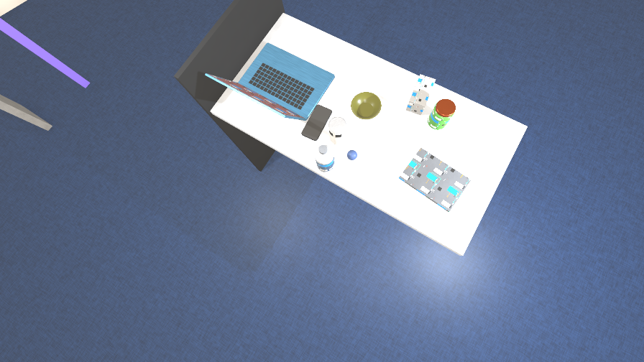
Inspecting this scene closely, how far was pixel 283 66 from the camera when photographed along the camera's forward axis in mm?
1359

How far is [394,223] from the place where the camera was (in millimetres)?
2012

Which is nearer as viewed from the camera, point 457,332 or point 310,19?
point 457,332

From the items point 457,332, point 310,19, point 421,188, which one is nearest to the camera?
point 421,188

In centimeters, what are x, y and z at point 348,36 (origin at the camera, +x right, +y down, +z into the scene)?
(19.8, -108.9, 240.0)

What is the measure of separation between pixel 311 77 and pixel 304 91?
73 mm

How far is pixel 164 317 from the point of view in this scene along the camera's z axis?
6.446ft

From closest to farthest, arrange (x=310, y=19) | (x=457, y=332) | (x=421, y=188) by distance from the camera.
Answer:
(x=421, y=188) → (x=457, y=332) → (x=310, y=19)

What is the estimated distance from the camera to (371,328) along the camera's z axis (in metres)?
1.863

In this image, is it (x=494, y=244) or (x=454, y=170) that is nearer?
(x=454, y=170)

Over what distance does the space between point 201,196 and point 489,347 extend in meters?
1.981

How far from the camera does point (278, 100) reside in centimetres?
131.7

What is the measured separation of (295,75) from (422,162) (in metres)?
0.636

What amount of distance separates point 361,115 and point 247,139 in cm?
74.9

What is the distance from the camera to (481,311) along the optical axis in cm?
184.5

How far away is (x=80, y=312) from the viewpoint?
6.593ft

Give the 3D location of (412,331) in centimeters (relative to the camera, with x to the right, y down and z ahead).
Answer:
(52.8, 87.4, 184.3)

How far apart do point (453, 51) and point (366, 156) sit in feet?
5.144

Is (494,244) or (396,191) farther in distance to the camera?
(494,244)

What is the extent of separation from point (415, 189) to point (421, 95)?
14.02 inches

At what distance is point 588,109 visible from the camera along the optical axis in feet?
6.940

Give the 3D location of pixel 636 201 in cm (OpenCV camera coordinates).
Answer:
(192.2, 12.5, 194.1)

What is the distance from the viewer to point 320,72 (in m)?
1.338
